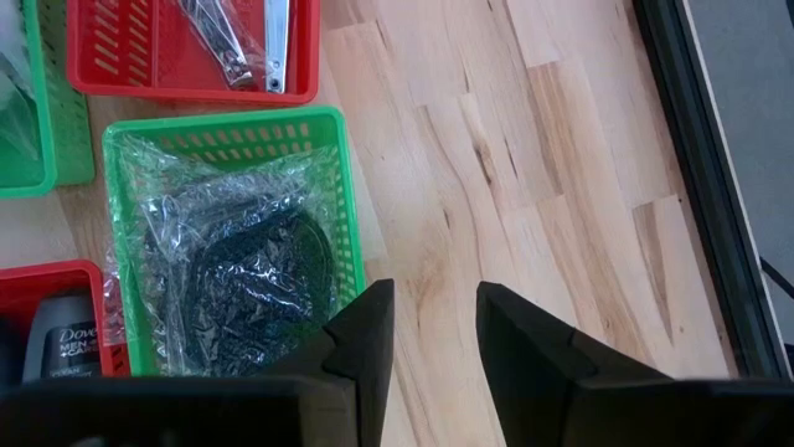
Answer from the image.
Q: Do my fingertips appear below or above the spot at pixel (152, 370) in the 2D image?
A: The fingertips appear above the spot at pixel (152, 370) in the 2D image.
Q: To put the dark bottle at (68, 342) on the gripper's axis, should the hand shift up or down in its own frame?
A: Move the gripper down.
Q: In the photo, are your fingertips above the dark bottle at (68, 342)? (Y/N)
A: Y.
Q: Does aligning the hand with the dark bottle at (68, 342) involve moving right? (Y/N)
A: N
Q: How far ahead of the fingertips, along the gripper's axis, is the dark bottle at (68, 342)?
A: I'd say 76 millimetres.
